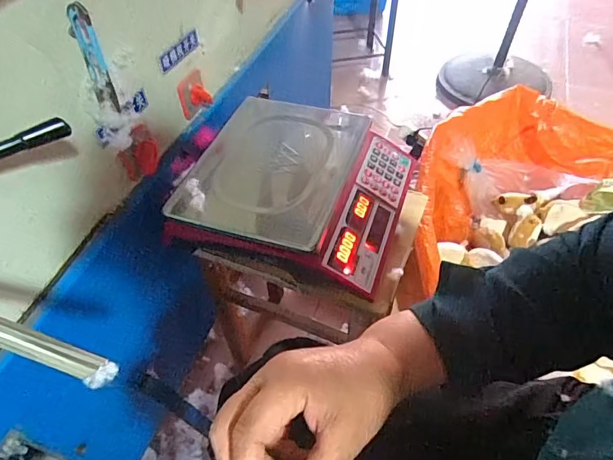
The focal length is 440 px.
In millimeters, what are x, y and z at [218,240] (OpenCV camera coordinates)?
(-122, 15, 613)

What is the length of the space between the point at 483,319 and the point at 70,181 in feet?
1.512

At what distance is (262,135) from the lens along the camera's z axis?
724mm

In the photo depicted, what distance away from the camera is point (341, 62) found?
1721 mm

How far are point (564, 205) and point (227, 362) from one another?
0.938 meters

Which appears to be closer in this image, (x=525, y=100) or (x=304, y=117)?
(x=304, y=117)

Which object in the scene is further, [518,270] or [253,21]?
[253,21]

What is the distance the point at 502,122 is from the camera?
134.1cm

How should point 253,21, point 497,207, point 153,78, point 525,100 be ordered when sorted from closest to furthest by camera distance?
point 153,78
point 253,21
point 497,207
point 525,100

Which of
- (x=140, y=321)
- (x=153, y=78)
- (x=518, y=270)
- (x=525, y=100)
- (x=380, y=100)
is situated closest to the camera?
(x=518, y=270)

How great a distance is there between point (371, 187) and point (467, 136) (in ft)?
2.596

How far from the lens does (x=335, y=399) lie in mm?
256

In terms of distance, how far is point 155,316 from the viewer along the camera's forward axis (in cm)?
71.6

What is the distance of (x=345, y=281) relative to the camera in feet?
1.899

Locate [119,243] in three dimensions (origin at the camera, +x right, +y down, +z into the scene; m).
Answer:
(-0.258, 0.019, 0.607)

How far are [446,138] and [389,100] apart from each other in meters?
0.516

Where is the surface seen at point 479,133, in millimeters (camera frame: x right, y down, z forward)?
(524, -292, 1336)

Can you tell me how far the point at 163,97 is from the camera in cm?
62.8

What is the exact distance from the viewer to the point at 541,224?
112.2 cm

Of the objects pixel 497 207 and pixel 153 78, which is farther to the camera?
pixel 497 207

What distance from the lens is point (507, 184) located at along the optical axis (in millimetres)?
1246

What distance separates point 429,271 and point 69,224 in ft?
2.357

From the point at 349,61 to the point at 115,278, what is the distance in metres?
1.398
